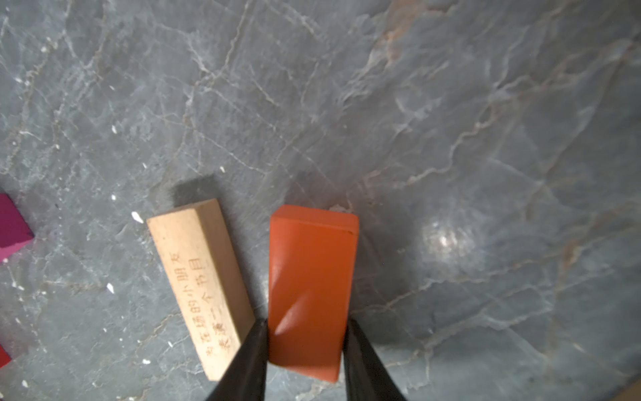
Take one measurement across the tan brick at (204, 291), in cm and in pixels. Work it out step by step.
Physical size ≈ 2.8 cm
Endpoints: (177, 302), (241, 278)
Size in the image = √((241 - 177)² + (302 - 278)²) = 68 px
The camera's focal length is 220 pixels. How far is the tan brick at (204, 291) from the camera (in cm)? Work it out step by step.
Distance from the camera = focal length × physical size / size in the image = 220 × 2.8 / 68 = 9.1 cm
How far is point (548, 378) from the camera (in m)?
0.085
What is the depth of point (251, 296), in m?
0.106
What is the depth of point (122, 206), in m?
0.112
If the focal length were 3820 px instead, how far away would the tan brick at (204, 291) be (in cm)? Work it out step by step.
Distance from the camera = focal length × physical size / size in the image = 3820 × 2.8 / 68 = 157.3 cm
